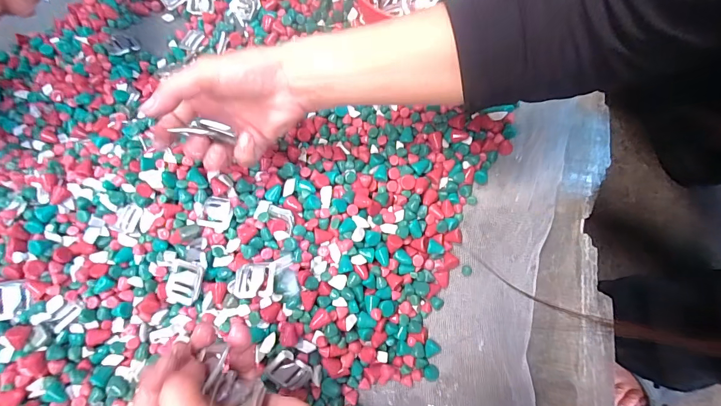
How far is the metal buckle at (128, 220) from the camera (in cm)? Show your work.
Edges: (134, 203), (120, 232)
True span ≈ 3.0 cm
Span in pixels = √((134 - 120)² + (232 - 203)²) = 32 px
Focal length ≈ 360 px
Depth = focal length × true span / span in pixels = 360 × 3.0 / 32 = 33.8 cm
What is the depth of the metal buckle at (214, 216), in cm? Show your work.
Edges: (228, 198), (215, 231)
True span ≈ 3.2 cm
Span in pixels = √((228 - 215)² + (231 - 198)²) = 35 px
Depth = focal length × true span / span in pixels = 360 × 3.2 / 35 = 32.9 cm
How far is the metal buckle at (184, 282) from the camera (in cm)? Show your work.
Edges: (187, 261), (181, 304)
True span ≈ 3.7 cm
Span in pixels = √((187 - 181)² + (304 - 261)²) = 43 px
Depth = focal length × true span / span in pixels = 360 × 3.7 / 43 = 31.0 cm
